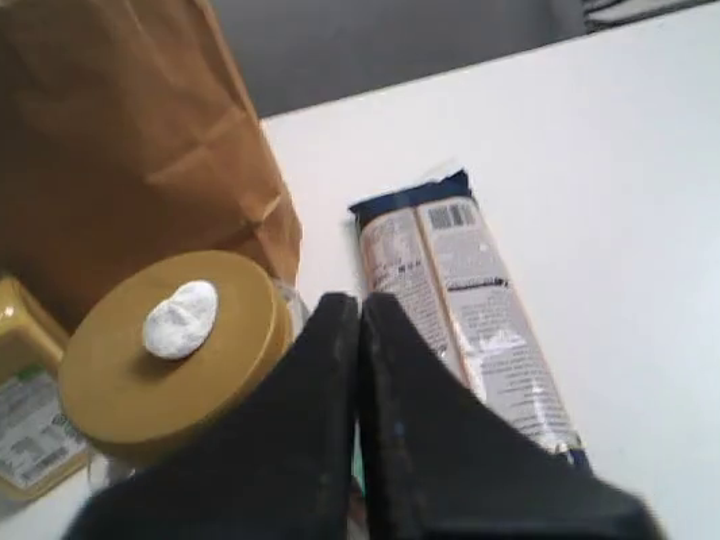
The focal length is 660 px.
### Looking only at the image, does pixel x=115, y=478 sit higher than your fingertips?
no

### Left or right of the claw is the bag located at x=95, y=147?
left

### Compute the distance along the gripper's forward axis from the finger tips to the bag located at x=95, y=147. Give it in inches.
10.5

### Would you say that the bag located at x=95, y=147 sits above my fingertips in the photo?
yes

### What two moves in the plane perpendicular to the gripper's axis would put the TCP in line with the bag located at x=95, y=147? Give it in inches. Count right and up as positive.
(-5.7, -1.5)

